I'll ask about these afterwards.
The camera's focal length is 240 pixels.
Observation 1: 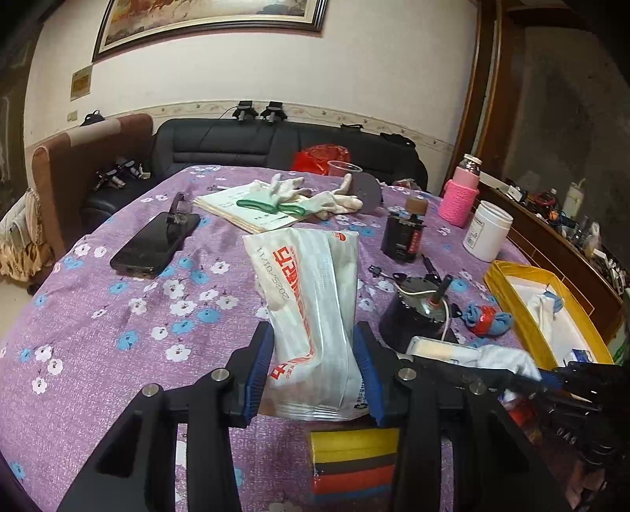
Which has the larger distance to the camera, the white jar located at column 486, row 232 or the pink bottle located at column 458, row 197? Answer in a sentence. The pink bottle, it's more distant.
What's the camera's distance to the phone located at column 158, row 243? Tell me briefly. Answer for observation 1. Approximately 0.265 meters.
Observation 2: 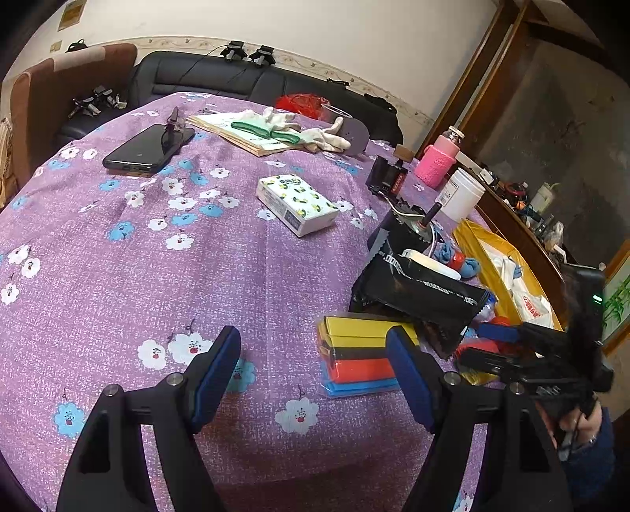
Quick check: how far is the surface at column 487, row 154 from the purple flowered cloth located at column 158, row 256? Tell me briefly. Somewhere around 1.814 meters.
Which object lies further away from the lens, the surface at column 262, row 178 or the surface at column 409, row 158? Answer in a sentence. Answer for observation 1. The farther one is the surface at column 409, row 158.
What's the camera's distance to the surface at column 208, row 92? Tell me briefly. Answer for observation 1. 1.237 meters, roughly.
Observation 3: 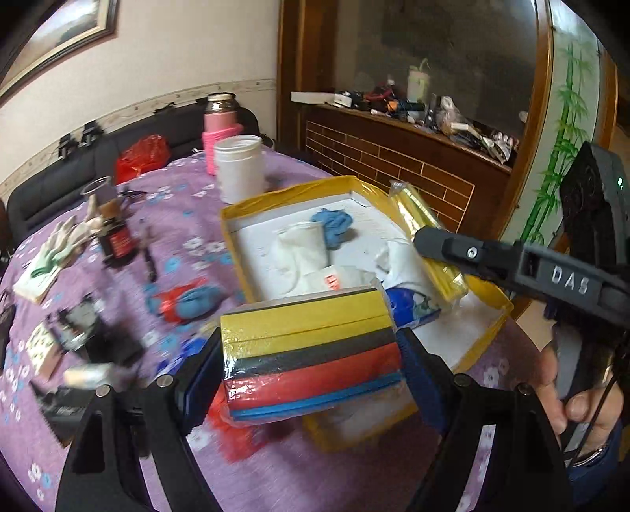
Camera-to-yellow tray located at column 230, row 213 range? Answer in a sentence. It's about 0.322 meters away.
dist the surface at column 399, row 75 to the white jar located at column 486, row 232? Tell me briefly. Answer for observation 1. ~1.582 meters
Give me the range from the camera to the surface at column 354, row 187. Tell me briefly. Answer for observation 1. 0.463 meters, roughly.
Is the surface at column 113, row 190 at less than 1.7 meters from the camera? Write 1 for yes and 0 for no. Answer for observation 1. 1
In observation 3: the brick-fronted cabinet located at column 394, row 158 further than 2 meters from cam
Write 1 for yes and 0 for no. 0
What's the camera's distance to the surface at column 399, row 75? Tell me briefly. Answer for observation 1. Close to 1.258 meters.
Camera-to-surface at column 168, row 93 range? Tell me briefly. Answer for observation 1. Somewhere near 1.174 meters.
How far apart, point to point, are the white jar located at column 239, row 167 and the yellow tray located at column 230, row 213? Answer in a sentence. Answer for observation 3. That's roughly 0.089 meters.
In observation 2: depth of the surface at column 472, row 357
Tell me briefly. 0.170 meters or so.
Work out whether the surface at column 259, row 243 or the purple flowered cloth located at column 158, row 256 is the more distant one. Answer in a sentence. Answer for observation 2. The surface at column 259, row 243 lies farther out.
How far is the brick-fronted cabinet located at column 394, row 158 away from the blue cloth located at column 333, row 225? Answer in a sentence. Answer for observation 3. It comes to 0.726 meters.
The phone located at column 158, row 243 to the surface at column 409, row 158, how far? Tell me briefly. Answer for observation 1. Approximately 1.612 meters.
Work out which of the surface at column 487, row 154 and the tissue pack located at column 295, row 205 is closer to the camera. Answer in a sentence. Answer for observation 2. The tissue pack located at column 295, row 205 is in front.
